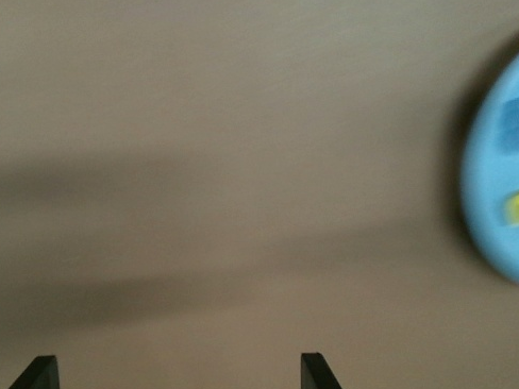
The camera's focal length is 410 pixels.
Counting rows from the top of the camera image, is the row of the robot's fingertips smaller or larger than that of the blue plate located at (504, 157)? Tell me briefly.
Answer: The row number is larger for the robot's fingertips.
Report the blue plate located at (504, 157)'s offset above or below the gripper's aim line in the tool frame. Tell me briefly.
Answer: It's 8.2 cm up in the gripper's frame.
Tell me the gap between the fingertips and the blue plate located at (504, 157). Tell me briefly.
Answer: Close to 26.1 cm.
